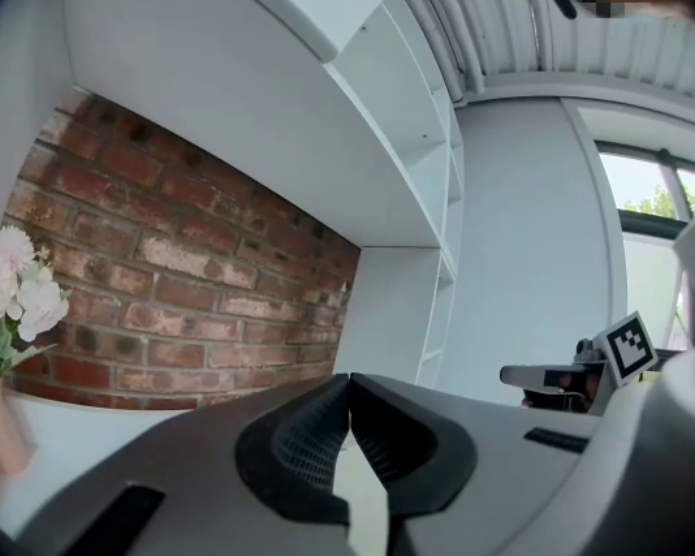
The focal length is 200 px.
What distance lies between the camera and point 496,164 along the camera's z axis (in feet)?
2.896

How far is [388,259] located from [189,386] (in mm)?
545

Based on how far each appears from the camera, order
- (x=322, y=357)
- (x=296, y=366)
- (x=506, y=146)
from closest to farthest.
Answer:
(x=296, y=366) < (x=322, y=357) < (x=506, y=146)

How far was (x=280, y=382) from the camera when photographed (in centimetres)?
49.0

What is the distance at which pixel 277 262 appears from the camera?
46.0cm

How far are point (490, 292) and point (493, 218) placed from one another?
389mm

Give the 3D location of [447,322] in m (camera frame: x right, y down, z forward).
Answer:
(0.339, 0.152, 0.623)

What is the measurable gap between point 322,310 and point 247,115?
513 mm

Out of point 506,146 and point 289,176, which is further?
point 506,146

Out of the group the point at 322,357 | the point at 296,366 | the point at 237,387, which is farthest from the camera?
the point at 322,357

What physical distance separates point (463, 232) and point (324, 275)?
2.638 ft

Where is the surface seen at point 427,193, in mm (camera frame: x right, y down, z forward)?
(206, -218, 463)

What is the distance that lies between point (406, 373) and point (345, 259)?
39.7cm

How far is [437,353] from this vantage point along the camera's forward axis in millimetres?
552

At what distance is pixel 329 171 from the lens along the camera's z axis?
265 millimetres

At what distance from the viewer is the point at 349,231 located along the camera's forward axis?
480 millimetres

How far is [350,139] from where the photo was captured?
19.8 centimetres

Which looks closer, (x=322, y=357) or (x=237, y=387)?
(x=237, y=387)

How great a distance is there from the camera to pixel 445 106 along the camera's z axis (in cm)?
49.9

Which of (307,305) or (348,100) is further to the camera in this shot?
(307,305)

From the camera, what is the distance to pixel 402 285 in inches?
18.44

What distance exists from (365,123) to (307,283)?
42.8 centimetres

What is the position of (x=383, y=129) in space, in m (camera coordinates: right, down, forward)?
(0.104, -0.427, 0.481)
